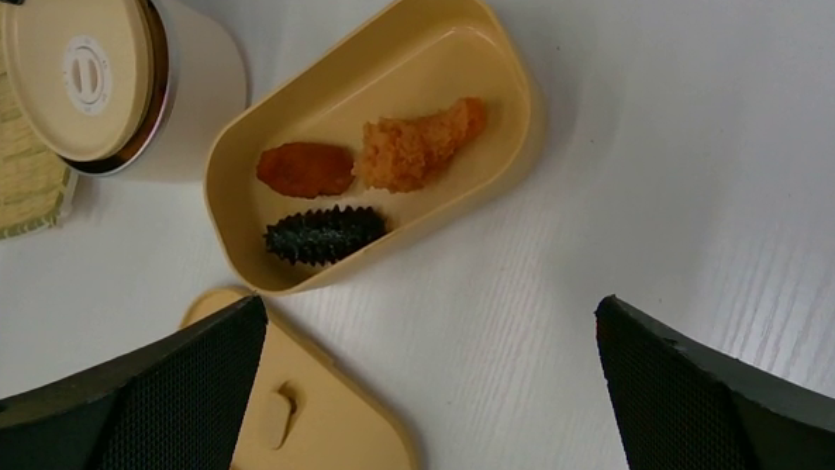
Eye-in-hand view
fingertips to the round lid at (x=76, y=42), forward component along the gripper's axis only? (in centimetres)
20
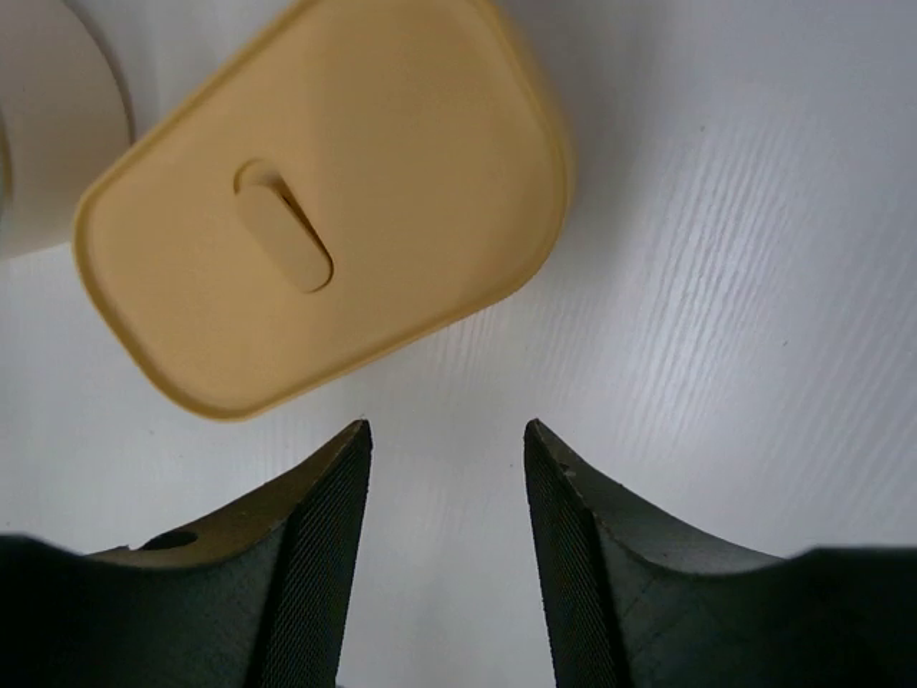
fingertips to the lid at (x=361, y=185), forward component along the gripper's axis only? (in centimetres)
7
